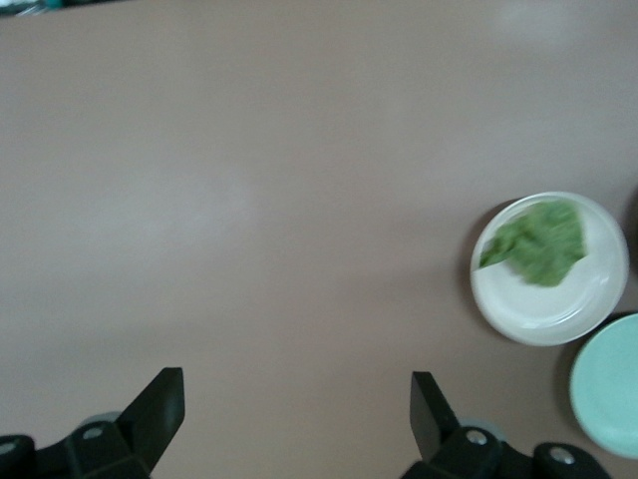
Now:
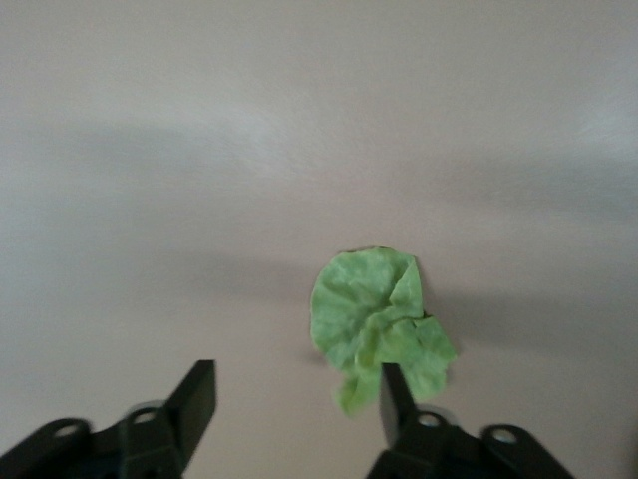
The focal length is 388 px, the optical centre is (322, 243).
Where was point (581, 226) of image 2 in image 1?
[395, 180]
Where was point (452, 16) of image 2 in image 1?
[311, 103]
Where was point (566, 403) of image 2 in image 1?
[421, 269]
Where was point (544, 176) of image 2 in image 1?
[372, 162]
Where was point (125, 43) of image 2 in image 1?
[149, 146]
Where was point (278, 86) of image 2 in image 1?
[237, 150]
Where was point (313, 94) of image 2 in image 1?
[256, 150]
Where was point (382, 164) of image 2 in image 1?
[298, 175]
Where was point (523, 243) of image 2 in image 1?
[374, 195]
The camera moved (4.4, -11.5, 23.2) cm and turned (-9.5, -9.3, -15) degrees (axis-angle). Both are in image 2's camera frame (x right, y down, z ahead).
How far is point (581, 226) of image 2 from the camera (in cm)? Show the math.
Same point in image 1: (395, 180)
Lens distortion: small
Without the rotation = (395, 180) rotated by (9.5, 9.3, 15) degrees = (491, 139)
Disparity in x = 491 - 581 = -90 px
Pixels from centre = 491 - 322 = 169 px
Depth = (focal length * move right - pixels from centre * move ahead) / disparity = (388 * 4.4 - 169 * 23.2) / (-90) = (1707.2 - 3920.8) / (-90) = -2213.6 / (-90) = 24.6 cm
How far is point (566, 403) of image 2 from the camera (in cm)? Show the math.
Same point in image 1: (421, 269)
Lens distortion: small
Without the rotation = (421, 269) rotated by (9.5, 9.3, 15) degrees = (488, 239)
Disparity in y = 239 - 403 = -164 px
Pixels from centre = 239 - 243 = -4 px
Depth = (focal length * move down - pixels from centre * move ahead) / disparity = (388 * (-11.5) - (-4) * 23.2) / (-164) = (-4462 - (-92.8)) / (-164) = -4369.2 / (-164) = 26.6 cm
